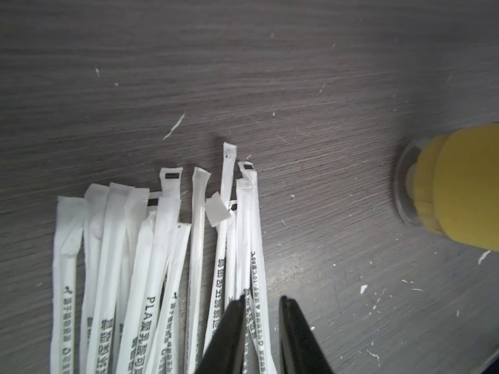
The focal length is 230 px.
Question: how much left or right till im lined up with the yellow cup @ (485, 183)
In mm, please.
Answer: Right 177 mm

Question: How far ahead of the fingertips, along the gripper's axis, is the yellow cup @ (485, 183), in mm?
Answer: Roughly 95 mm

